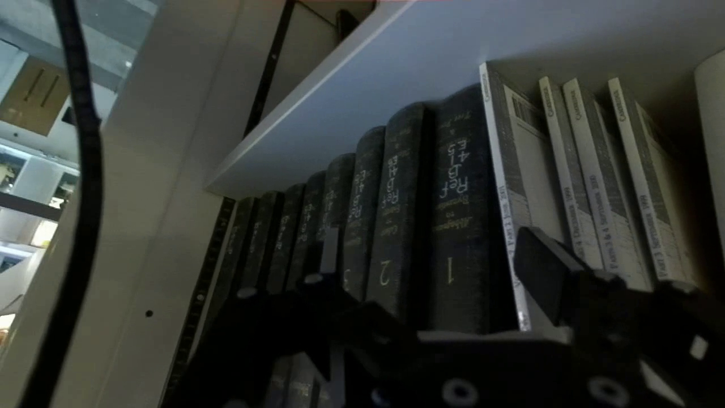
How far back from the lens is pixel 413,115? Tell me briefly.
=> From where the picture was taken, pixel 413,115 is about 28.2 centimetres away.
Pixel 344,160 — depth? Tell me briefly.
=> Pixel 344,160 lies at roughly 36.7 centimetres from the camera.
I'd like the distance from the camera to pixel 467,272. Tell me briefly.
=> The distance between the lens and pixel 467,272 is 21.0 centimetres.
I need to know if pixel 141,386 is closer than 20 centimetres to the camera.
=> no
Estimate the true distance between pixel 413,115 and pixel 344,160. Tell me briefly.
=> The estimated distance from pixel 344,160 to pixel 413,115 is 10.3 centimetres.
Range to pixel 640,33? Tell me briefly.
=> Relative to the camera, pixel 640,33 sits at a depth of 20.4 centimetres.
